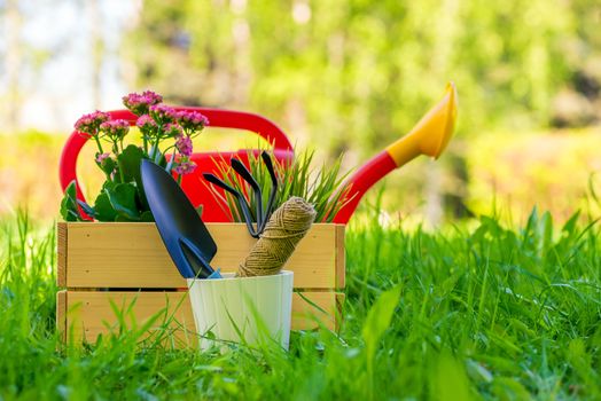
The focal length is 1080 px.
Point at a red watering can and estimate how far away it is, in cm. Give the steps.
Pixel: (283, 151)
Endpoints: (60, 168), (449, 138)
Span in pixels = √((449 - 60)² + (168 - 138)²) = 390 px
Real span ≈ 56.7 cm
Depth = focal length · real span / span in pixels = 1080 · 56.7 / 390 = 157.0 cm
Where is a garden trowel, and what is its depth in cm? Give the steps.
Pixel: (178, 223)
Endpoints: (145, 159), (207, 277)
Span in pixels = √((207 - 145)² + (277 - 159)²) = 133 px
Real span ≈ 15.8 cm
Depth = focal length · real span / span in pixels = 1080 · 15.8 / 133 = 128.3 cm
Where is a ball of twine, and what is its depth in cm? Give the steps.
Pixel: (279, 238)
Endpoints: (249, 276), (306, 203)
Span in pixels = √((306 - 249)² + (276 - 203)²) = 93 px
Real span ≈ 10.7 cm
Depth = focal length · real span / span in pixels = 1080 · 10.7 / 93 = 124.3 cm
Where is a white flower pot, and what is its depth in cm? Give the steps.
Pixel: (243, 308)
Endpoints: (192, 308), (291, 308)
Span in pixels = 291 - 192 = 99 px
Real span ≈ 11.6 cm
Depth = focal length · real span / span in pixels = 1080 · 11.6 / 99 = 126.5 cm
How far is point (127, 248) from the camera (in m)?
1.35
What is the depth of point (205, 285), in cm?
124.9
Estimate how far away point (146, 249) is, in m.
1.35
